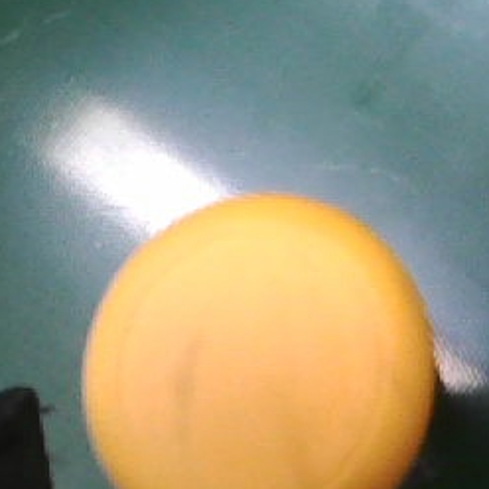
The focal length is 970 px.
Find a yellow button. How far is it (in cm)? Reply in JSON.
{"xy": [259, 381], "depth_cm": 10.1}
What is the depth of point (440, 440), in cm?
17.0
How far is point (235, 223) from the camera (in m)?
0.108
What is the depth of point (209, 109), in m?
0.187
